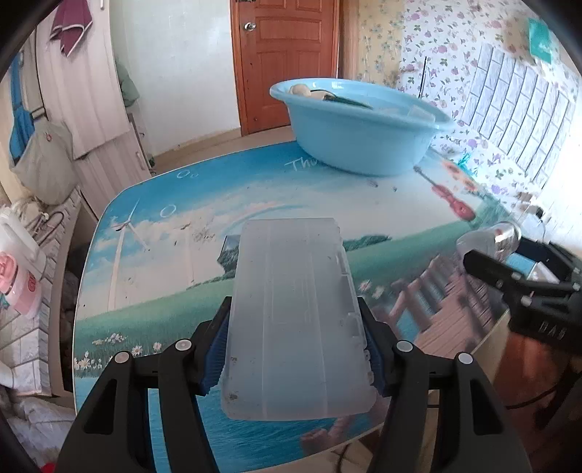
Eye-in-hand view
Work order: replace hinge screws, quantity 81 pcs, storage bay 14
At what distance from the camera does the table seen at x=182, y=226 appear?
I'd say 20.5 centimetres.
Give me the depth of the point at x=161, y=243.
I'd say 19.0 centimetres.
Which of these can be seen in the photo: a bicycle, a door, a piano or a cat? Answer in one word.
Door
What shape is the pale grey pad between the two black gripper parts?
Rounded rectangle
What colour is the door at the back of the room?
Reddish brown
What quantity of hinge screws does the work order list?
81 pcs
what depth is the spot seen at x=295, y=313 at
The depth is 10.1 centimetres.
